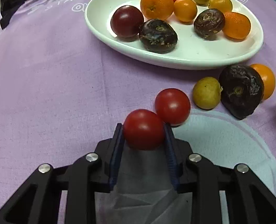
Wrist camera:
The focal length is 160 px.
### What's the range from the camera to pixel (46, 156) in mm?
about 121 millimetres

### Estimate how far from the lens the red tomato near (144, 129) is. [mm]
about 107 millimetres

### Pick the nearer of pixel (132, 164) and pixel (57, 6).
pixel (132, 164)

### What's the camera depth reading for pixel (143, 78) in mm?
about 153 millimetres

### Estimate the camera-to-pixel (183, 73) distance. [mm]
about 155 millimetres

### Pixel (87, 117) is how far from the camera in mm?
about 137 millimetres

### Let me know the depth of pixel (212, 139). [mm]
about 123 millimetres

